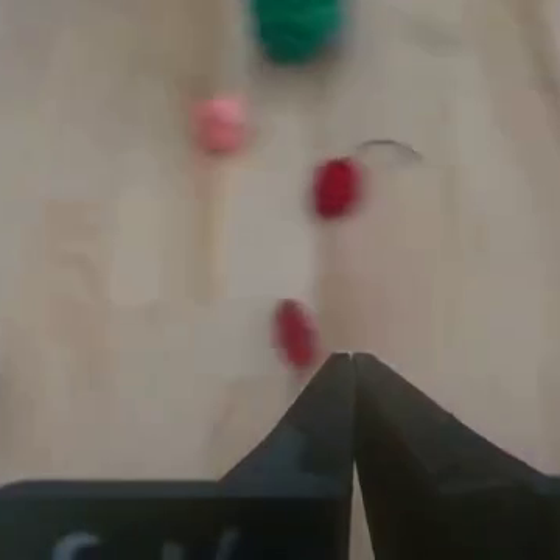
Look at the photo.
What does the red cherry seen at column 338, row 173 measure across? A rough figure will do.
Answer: 0.02 metres
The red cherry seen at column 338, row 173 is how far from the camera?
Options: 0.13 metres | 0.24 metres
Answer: 0.24 metres
